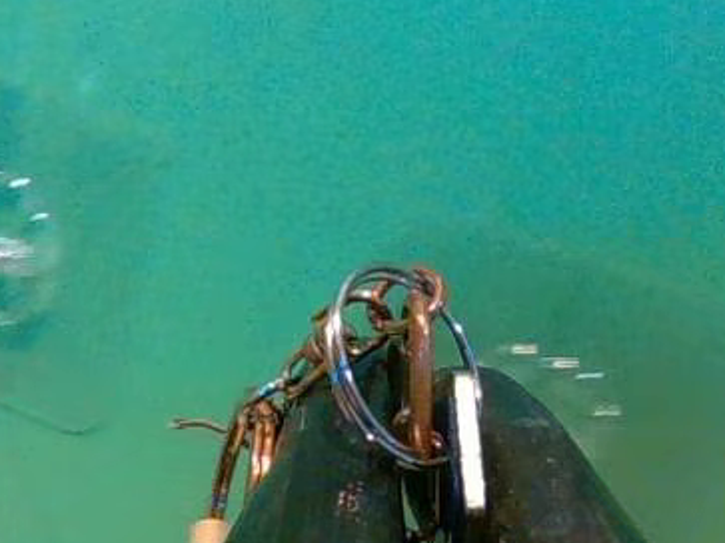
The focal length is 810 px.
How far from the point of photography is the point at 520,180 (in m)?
0.123

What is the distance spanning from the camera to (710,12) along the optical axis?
11.3 centimetres

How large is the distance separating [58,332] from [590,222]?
0.096m

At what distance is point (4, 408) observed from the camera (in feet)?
0.509

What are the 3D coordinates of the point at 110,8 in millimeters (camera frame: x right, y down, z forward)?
(-42, -44, 136)

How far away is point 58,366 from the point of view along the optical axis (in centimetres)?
15.0

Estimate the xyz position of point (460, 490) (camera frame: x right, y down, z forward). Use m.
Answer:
(0.009, 0.020, 0.073)

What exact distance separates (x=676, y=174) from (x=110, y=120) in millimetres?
92

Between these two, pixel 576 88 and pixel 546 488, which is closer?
pixel 546 488

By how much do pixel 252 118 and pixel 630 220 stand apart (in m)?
0.061

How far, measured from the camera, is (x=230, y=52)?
0.434 feet

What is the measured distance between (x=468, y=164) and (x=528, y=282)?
0.066 feet

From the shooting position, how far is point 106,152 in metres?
0.141

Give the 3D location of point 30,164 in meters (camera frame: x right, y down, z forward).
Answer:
(-0.059, -0.019, 0.145)

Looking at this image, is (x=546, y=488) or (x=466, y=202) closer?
(x=546, y=488)

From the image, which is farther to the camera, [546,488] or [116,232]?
[116,232]

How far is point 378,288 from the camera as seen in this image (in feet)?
0.360

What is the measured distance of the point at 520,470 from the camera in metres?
0.073

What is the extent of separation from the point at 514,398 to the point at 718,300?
0.168 ft

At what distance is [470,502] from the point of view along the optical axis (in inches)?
2.81

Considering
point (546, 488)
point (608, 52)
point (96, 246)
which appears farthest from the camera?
point (96, 246)

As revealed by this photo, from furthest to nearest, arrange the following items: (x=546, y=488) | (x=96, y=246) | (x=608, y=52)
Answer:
(x=96, y=246) > (x=608, y=52) > (x=546, y=488)
